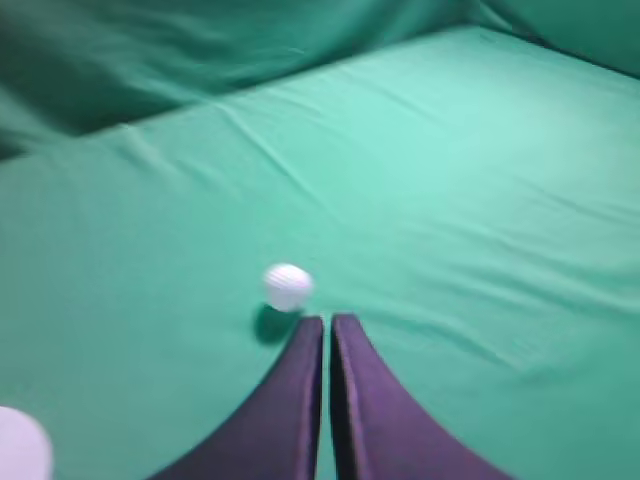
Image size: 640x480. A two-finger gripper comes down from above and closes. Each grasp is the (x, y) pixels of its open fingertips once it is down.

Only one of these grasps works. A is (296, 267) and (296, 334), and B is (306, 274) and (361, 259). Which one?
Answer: A

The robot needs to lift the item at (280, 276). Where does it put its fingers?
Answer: [[252, 285], [334, 301]]

